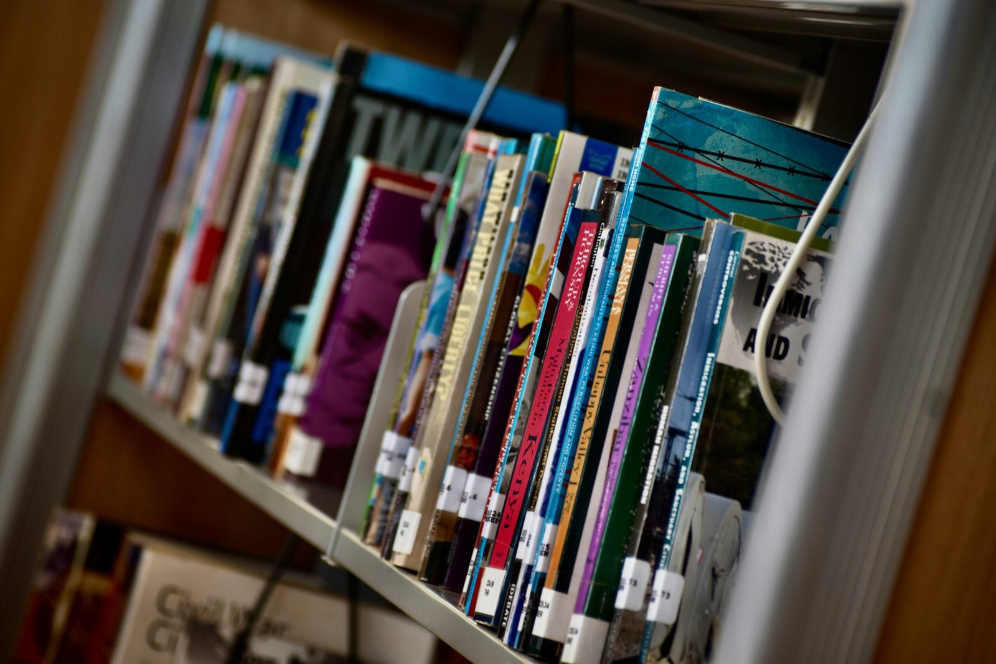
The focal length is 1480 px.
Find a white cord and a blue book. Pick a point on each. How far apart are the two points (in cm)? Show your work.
White cord: pixel (796, 262), depth ~ 73.5 cm
Blue book: pixel (381, 134), depth ~ 114.1 cm
Offset in the image plane ~ 26.6 cm
Depth offset = 114.1 - 73.5 = 40.6 cm
Total distance = sqrt(offset in the image plane**2 + depth offset**2) = sqrt(26.6**2 + 40.6**2) = 48.5 cm
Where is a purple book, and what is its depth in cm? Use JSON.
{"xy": [365, 320], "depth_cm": 105.1}
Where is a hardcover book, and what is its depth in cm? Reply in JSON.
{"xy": [534, 323], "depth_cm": 85.1}
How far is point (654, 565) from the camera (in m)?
0.738
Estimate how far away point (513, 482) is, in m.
0.809
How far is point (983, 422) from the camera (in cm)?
73.9
